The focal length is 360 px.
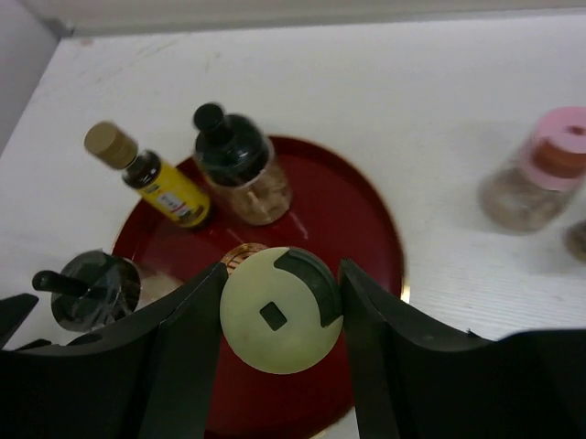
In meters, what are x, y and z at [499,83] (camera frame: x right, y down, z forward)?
(0.215, -0.146, 0.373)

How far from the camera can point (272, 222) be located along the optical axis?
1.217 ft

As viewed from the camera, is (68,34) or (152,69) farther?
(68,34)

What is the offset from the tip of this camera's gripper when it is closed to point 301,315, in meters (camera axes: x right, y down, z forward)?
(0.007, 0.013, -0.023)

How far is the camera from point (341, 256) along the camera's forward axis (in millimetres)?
343

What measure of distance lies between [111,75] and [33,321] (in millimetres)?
352

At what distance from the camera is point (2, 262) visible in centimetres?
44.3

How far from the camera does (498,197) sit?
32.2 centimetres

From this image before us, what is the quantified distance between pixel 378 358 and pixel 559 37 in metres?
0.459

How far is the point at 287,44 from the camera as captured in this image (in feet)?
1.518

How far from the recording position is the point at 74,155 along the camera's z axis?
1.580 ft

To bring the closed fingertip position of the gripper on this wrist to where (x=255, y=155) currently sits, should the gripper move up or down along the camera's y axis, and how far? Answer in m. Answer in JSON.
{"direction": "up", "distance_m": 0.072}

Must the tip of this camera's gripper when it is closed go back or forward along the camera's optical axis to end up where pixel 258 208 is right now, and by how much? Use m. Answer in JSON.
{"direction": "forward", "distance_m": 0.190}

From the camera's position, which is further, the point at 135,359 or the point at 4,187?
the point at 4,187

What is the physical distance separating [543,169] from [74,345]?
0.909 feet

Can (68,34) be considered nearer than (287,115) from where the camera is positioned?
No

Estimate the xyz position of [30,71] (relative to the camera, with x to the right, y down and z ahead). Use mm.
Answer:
(-453, -260, 611)

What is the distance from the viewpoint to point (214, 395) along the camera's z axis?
0.323 m

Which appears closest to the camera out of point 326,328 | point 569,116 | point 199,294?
point 199,294

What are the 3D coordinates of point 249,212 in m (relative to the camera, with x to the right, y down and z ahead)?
(-0.043, -0.010, 0.345)

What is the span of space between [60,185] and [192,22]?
30.2cm

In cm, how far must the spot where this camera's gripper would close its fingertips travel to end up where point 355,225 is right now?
21.2

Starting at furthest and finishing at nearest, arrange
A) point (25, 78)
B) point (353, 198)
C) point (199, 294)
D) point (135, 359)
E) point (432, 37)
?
point (25, 78)
point (432, 37)
point (353, 198)
point (199, 294)
point (135, 359)

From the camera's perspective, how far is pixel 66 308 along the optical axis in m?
0.262

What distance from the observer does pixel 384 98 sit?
399 mm

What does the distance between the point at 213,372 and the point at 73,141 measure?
495 millimetres
